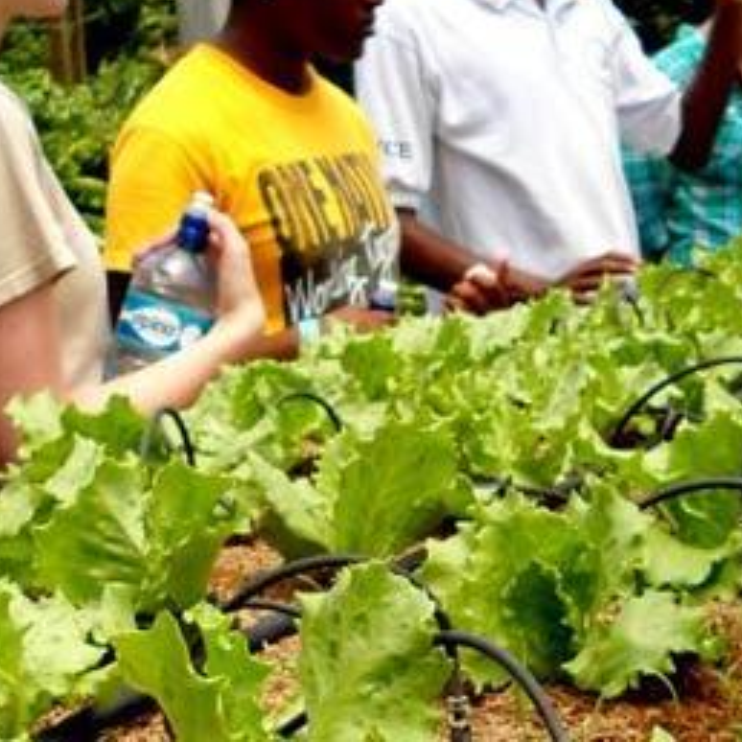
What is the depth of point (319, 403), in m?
2.027
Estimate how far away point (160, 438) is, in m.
1.799
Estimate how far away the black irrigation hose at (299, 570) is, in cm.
137.8
